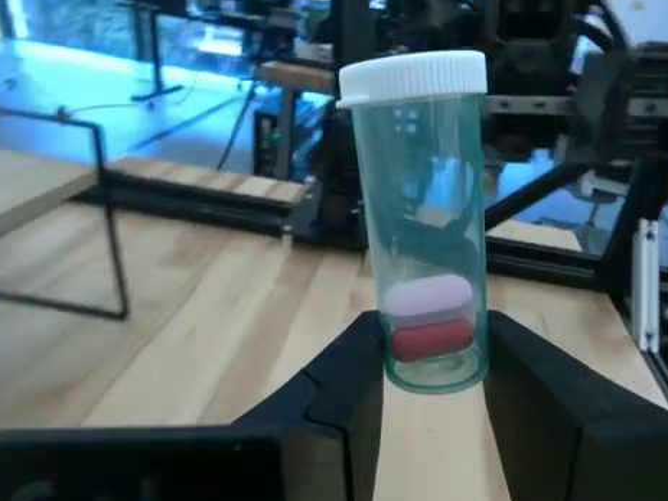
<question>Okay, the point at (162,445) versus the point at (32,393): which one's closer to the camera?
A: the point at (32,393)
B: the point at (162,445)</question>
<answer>B</answer>
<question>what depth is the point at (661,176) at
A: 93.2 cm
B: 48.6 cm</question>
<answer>B</answer>
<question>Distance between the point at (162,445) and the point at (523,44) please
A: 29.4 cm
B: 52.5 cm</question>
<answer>A</answer>
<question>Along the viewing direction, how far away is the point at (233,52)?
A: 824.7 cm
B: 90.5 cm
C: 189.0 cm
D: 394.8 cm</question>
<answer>D</answer>
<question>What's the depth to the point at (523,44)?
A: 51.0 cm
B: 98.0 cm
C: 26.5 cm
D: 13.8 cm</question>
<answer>C</answer>
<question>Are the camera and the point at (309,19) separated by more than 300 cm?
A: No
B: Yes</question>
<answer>A</answer>
